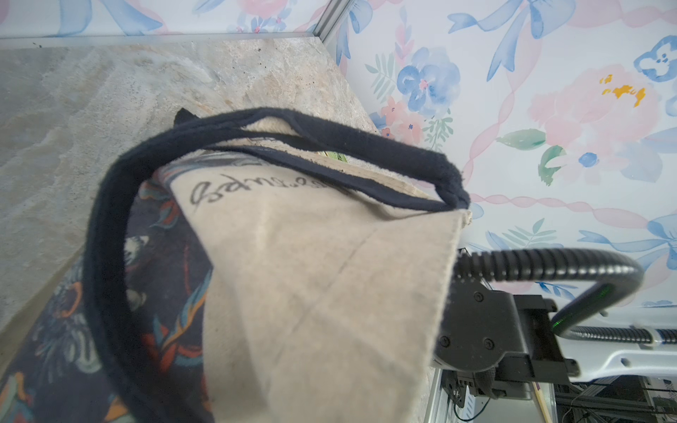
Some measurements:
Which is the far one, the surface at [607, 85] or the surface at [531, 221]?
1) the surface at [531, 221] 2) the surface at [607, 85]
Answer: 1
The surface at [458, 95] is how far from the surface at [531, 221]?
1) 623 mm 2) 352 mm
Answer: 2
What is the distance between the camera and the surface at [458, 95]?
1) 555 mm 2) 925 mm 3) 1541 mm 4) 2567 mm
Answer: 1
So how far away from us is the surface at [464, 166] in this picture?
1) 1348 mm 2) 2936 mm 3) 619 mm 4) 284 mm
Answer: 3
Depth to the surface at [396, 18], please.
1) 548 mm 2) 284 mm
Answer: 1
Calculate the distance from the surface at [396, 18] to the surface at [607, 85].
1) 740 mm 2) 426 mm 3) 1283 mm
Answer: 2
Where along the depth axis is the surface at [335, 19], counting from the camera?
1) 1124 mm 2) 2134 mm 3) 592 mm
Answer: 3
